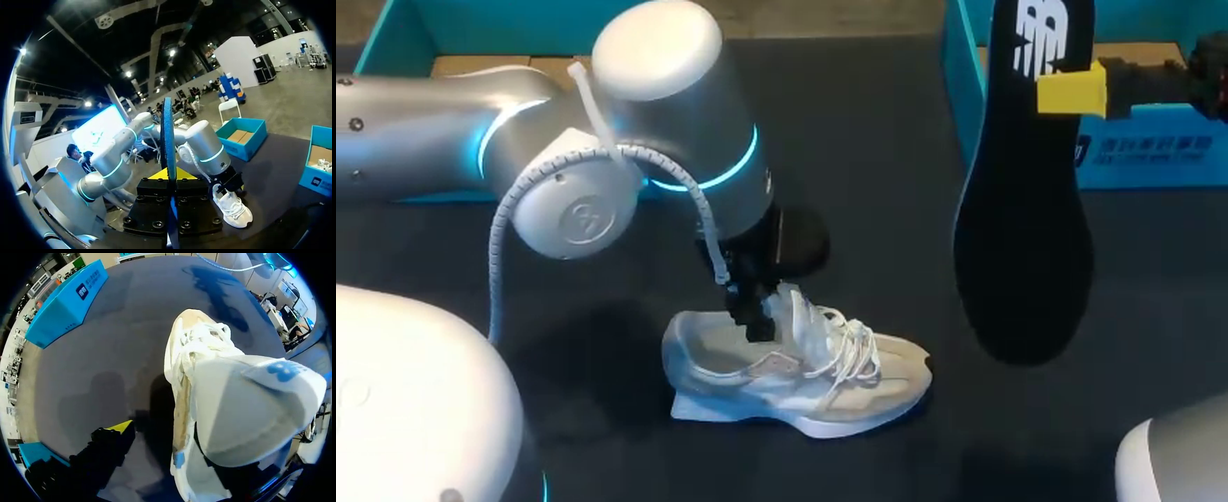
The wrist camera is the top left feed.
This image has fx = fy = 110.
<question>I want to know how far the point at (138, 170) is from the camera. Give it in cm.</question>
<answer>333</answer>
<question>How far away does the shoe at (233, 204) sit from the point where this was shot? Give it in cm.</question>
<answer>32</answer>
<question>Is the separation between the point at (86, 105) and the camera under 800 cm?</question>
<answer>Yes.</answer>
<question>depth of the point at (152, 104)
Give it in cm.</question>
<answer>663</answer>
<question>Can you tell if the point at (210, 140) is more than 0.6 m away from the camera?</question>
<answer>No.</answer>
